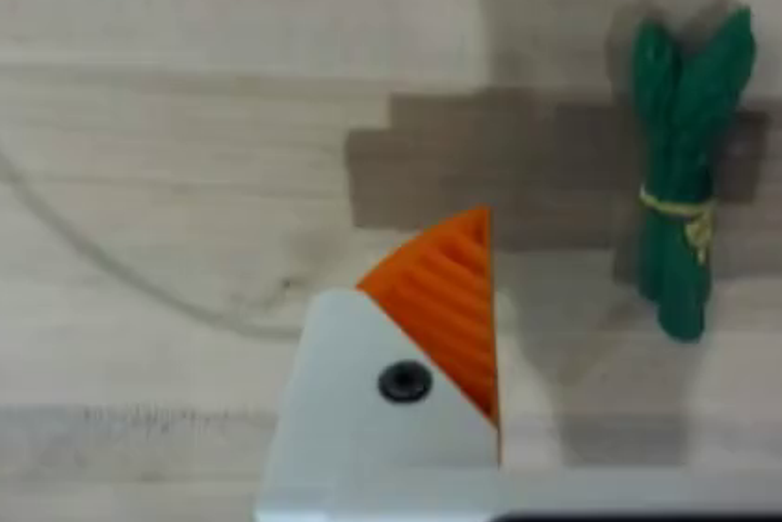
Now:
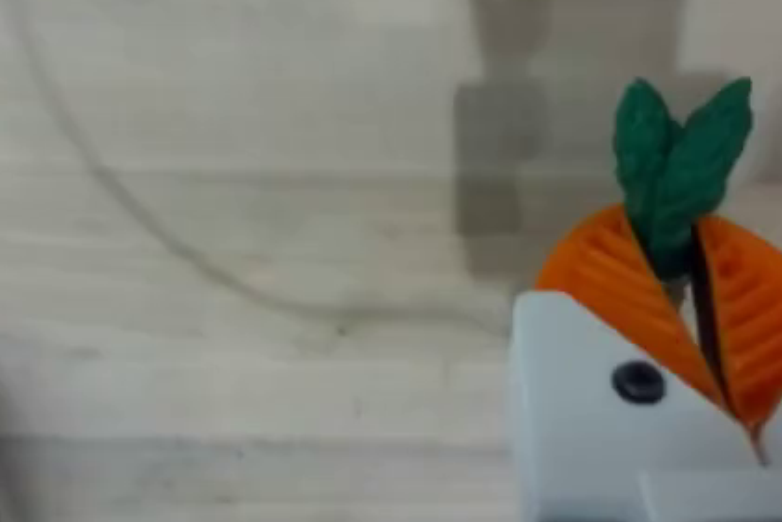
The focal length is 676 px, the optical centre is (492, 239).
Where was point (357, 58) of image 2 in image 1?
out of view
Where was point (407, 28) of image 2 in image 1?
out of view
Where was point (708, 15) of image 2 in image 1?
out of view
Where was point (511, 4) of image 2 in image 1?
out of view
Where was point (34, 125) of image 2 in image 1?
out of view
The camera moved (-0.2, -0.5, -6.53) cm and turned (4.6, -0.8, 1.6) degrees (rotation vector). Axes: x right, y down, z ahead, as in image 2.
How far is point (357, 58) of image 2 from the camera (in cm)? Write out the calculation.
In image 1: out of view, so can't triangulate
Depth ≈ 25.8 cm
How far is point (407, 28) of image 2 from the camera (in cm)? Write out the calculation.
In image 1: out of view, so can't triangulate
Depth ≈ 25.3 cm
